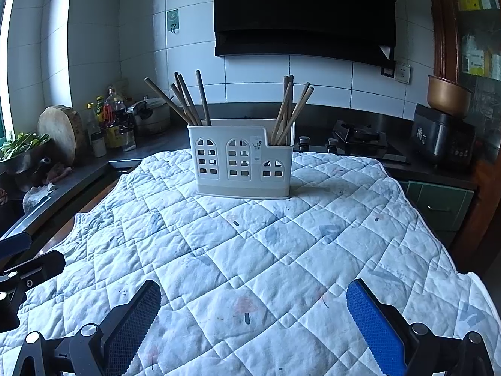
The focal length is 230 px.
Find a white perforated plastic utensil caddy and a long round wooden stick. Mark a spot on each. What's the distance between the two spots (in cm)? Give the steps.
White perforated plastic utensil caddy: pixel (233, 155), depth ≈ 40.9 cm
Long round wooden stick: pixel (151, 84), depth ≈ 29.2 cm
Gap in the image plane ≈ 15.4 cm
Depth gap = 40.9 − 29.2 = 11.7 cm
Straight-line distance = √(gap in the image plane² + depth gap²) = √(15.4² + 11.7²) = 19.3 cm
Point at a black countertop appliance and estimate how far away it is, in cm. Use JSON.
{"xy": [443, 138], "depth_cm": 63.9}
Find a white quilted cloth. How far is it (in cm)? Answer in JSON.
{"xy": [253, 353], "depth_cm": 20.0}
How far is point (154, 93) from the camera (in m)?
1.108
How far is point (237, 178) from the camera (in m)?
0.434
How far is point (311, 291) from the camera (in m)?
0.263
